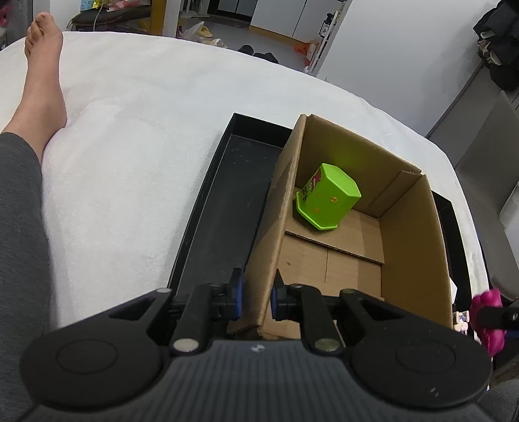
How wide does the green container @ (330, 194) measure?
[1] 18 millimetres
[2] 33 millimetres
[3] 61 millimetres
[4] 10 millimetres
[3]
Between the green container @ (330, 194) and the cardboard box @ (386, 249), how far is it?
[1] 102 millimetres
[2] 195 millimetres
[1]
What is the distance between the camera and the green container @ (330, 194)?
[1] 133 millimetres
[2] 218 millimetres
[2]
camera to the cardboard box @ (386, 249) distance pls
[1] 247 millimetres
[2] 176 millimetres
[1]
